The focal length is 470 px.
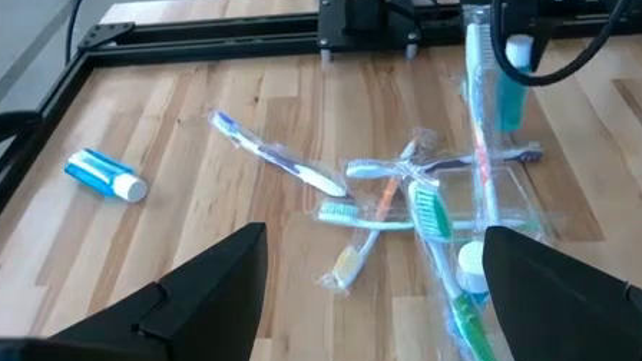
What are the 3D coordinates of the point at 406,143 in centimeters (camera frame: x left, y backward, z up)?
(-8.6, -46.5, 3.7)

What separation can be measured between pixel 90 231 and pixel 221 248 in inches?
15.14

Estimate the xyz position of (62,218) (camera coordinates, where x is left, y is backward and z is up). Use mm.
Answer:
(241, -440, -35)

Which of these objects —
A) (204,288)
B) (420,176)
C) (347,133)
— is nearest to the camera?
(204,288)

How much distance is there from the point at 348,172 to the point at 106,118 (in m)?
0.299

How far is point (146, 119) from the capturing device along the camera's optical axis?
1.752 ft

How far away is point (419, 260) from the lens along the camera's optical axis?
37.1 cm

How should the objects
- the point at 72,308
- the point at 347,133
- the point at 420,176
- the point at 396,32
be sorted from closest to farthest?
the point at 72,308, the point at 420,176, the point at 347,133, the point at 396,32

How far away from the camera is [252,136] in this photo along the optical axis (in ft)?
1.594

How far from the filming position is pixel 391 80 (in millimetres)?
542

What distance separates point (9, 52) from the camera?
93.93 inches

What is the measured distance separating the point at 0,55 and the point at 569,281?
290.6 cm

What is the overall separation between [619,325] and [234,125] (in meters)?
0.460

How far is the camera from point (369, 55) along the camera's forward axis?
0.583 m

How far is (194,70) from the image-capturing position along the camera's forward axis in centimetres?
59.5

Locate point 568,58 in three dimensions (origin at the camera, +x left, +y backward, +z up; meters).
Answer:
(-0.296, -0.540, 0.147)

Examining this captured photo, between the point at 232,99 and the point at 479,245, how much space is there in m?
0.365

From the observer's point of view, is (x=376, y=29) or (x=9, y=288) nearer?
(x=9, y=288)

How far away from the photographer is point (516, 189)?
1.345ft

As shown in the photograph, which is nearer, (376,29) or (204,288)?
(204,288)

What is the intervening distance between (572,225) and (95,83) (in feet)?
1.849

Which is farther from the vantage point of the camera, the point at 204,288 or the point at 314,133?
the point at 314,133

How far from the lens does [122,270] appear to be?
1.290 feet
